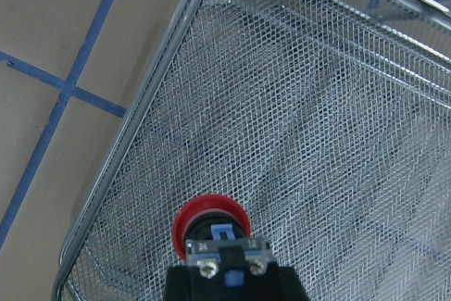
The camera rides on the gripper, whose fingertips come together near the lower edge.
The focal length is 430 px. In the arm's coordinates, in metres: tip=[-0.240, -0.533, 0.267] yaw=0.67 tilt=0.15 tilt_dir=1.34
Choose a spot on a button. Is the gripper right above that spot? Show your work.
Button: at (208, 217)
Spot straight below the gripper: (230, 293)
Offset right in the image ≈ -0.002 m
Offset up in the image ≈ 0.020 m
Image right, in the arm's axes = (cos(yaw), sin(yaw)) = (cos(0.67), sin(0.67)) = (0.784, 0.621)
Image up, in the arm's axes = (-sin(yaw), cos(yaw)) = (-0.621, 0.784)
Move = offset right × image right + offset up × image up = -0.002 × (0.784, 0.621) + 0.020 × (-0.621, 0.784) = (-0.014, 0.014) m
New position = tip + move = (-0.240, -0.533) + (-0.014, 0.014) = (-0.254, -0.519) m
Length of the move = √((-0.014)² + 0.014²) = 0.01980 m
Lined up (within 0.02 m)? 0.01980 < 0.02, so yes
